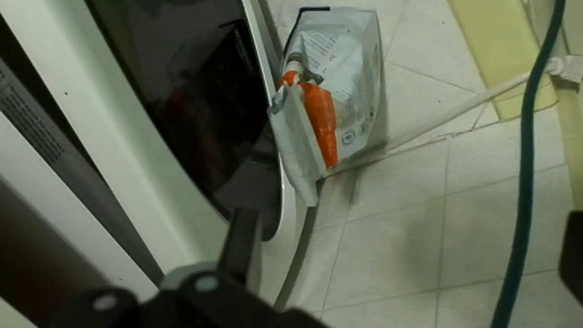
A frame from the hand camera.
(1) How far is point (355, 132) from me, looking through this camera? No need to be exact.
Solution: 48 cm
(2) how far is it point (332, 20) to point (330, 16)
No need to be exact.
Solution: 1 cm
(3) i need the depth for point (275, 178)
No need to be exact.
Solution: 55 cm
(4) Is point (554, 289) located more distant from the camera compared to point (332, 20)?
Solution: no
